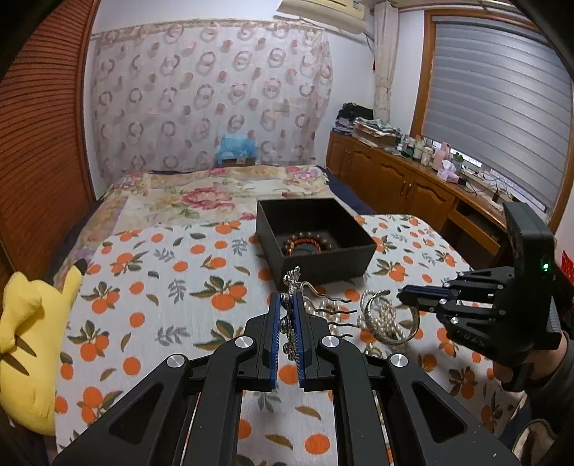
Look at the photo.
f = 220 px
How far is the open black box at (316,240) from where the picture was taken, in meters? 0.34 meters
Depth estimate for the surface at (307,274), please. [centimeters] 26 centimeters
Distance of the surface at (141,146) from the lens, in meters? 1.55 meters
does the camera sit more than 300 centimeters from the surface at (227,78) No
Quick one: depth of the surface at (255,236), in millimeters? 343 millimeters
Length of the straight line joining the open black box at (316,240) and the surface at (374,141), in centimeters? 171 centimeters
